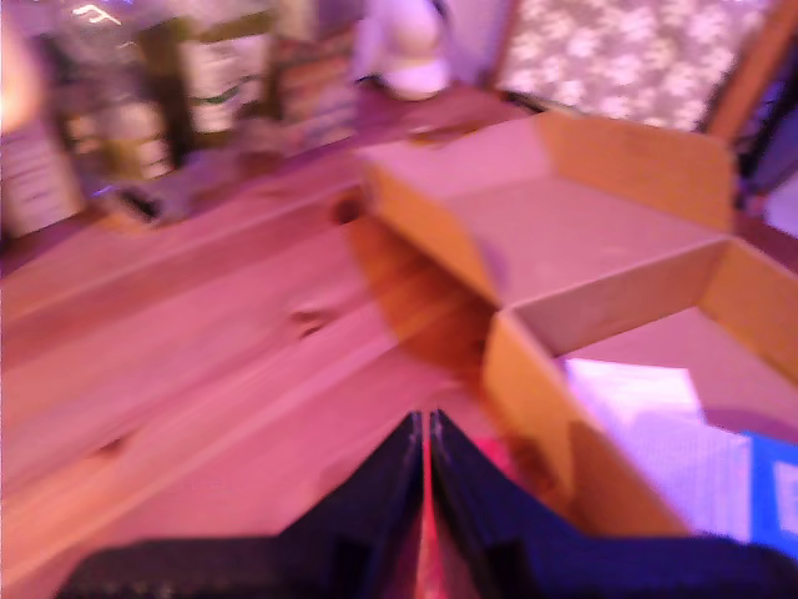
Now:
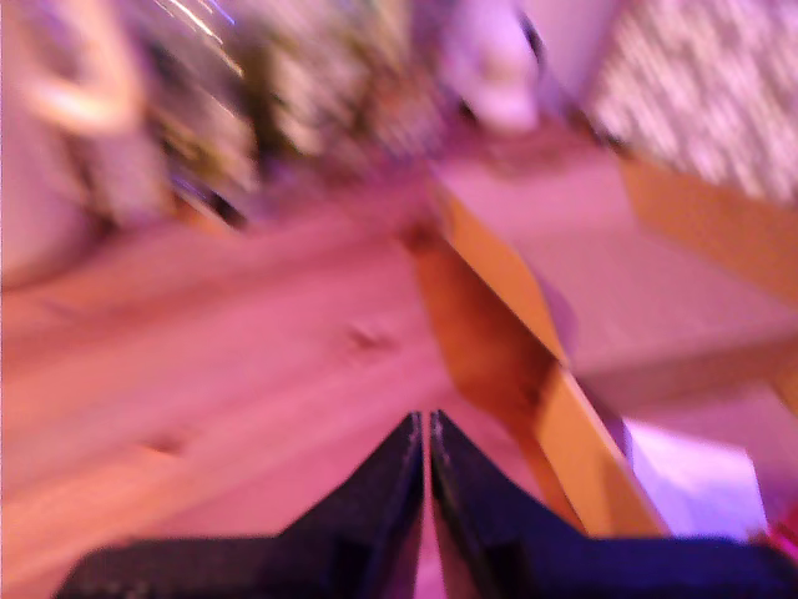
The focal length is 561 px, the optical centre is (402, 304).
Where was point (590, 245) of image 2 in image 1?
[513, 193]
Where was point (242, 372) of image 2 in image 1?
[178, 363]
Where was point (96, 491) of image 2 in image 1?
[36, 504]
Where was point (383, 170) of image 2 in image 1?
[300, 146]
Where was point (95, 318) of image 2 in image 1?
[8, 330]
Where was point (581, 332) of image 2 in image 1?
[515, 274]
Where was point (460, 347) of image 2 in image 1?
[401, 309]
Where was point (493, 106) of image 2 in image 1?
[404, 74]
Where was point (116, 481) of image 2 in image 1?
[56, 491]
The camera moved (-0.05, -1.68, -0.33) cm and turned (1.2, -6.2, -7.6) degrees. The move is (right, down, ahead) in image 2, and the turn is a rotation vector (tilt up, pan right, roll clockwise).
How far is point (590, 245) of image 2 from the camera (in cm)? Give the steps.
Match in image 1: (513, 193)
Lens distortion: small
Without the rotation = (513, 193) rotated by (-1.2, 6.2, 7.6) degrees = (590, 222)
Parallax in y = 222 - 245 = -23 px
Pixels from centre = 222 - 304 = -82 px
Depth = (focal length * move down - pixels from centre * move ahead) / parallax = (561 * (-1.68) - (-82) * (-0.33)) / (-23) = (-942.48 - 27.06) / (-23) = -969.54 / (-23) = 42.2 cm
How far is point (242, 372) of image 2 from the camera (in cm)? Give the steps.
Match in image 1: (178, 363)
Lens distortion: small
Without the rotation = (178, 363) rotated by (-1.2, 6.2, 7.6) degrees = (239, 347)
Parallax in y = 347 - 372 = -25 px
Pixels from centre = 347 - 304 = 43 px
Depth = (focal length * move down - pixels from centre * move ahead) / parallax = (561 * (-1.68) - 43 * (-0.33)) / (-25) = (-942.48 - (-14.19)) / (-25) = -928.29 / (-25) = 37.1 cm
